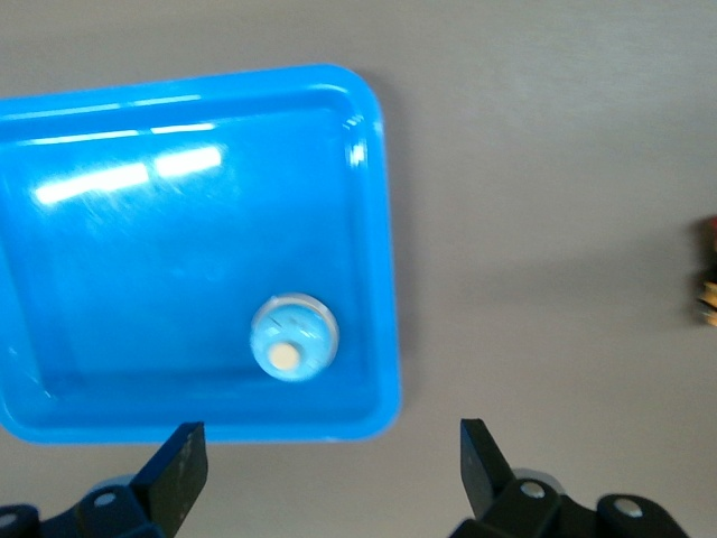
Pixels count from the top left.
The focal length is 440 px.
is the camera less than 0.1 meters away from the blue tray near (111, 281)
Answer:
No
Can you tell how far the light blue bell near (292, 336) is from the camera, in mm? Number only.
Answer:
298
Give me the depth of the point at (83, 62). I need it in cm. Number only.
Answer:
30
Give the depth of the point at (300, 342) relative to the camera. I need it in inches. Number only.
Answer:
12
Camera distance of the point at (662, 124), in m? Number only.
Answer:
0.28
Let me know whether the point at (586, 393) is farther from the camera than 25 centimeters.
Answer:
Yes
